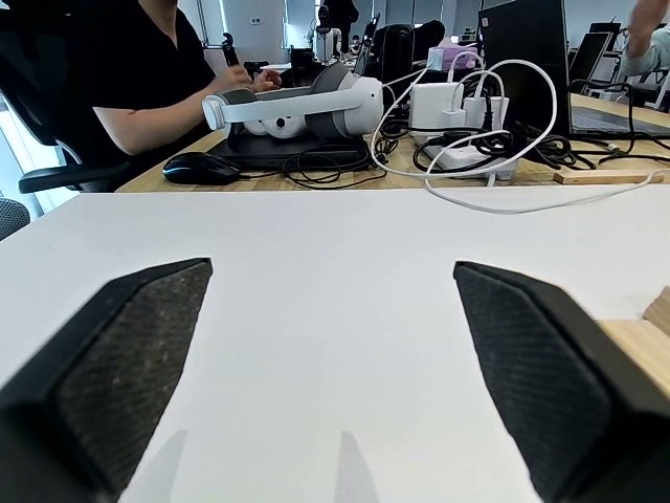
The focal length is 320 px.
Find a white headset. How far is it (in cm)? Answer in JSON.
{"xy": [298, 108], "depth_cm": 50.5}
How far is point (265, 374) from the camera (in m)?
0.184
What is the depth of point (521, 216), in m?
0.341
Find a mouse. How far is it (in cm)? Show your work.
Location: (202, 167)
Opposite edges: (162, 168), (240, 168)
Size in the image = 240 − 162 = 78 px
Actual size ≈ 11.7 cm
Distance from the camera = focal length × actual size / size in the image = 320 × 11.7 / 78 = 48.0 cm
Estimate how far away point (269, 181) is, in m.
0.472
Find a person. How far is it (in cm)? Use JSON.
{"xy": [115, 72], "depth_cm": 74.2}
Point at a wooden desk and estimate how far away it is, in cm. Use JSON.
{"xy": [397, 178], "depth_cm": 46.3}
